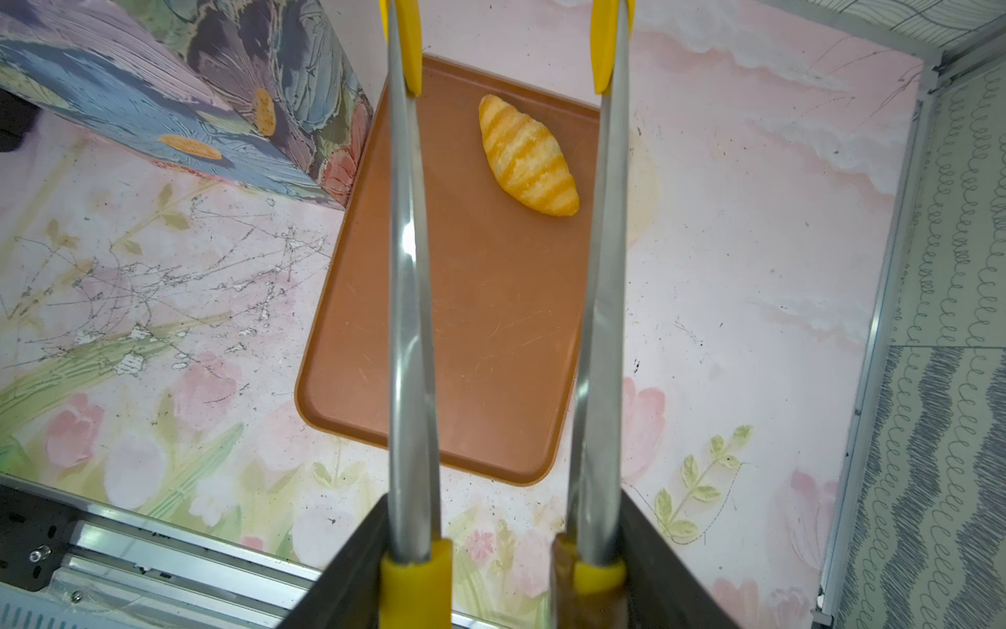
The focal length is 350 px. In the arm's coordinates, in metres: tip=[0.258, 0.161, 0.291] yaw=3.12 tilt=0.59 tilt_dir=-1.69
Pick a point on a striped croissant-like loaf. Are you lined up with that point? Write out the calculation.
Striped croissant-like loaf: at (528, 166)
Spot straight below the gripper: (482, 396)
Gap right in the picture ≈ 0.040 m
Gap up in the picture ≈ 0.207 m
Picture right, in the arm's axes = (cos(yaw), sin(yaw)) = (cos(3.12), sin(3.12)) = (-1.000, 0.022)
Picture up, in the arm's axes = (-sin(yaw), cos(yaw)) = (-0.022, -1.000)
Move = gap right · picture right + gap up · picture up = 0.040 · (-1.000, 0.022) + 0.207 · (-0.022, -1.000) = (-0.045, -0.206) m
Target = tip + move = (0.258, 0.161) + (-0.045, -0.206) = (0.213, -0.045) m
Distance to move = √((-0.045)² + (-0.206)²) = 0.211 m
Lined up (within 0.02 m)? 0.211 ≥ 0.02, so no
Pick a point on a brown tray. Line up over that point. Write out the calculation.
Brown tray: at (508, 256)
Spot straight below the gripper: (482, 396)
Gap right in the picture ≈ 0.025 m
Gap up in the picture ≈ 0.137 m
Picture right, in the arm's axes = (cos(yaw), sin(yaw)) = (cos(3.12), sin(3.12)) = (-1.000, 0.022)
Picture up, in the arm's axes = (-sin(yaw), cos(yaw)) = (-0.022, -1.000)
Move = gap right · picture right + gap up · picture up = 0.025 · (-1.000, 0.022) + 0.137 · (-0.022, -1.000) = (-0.028, -0.136) m
Target = tip + move = (0.258, 0.161) + (-0.028, -0.136) = (0.230, 0.025) m
Distance to move = √((-0.028)² + (-0.136)²) = 0.139 m
Lined up to begin with (within 0.02 m)? 0.139 ≥ 0.02, so no
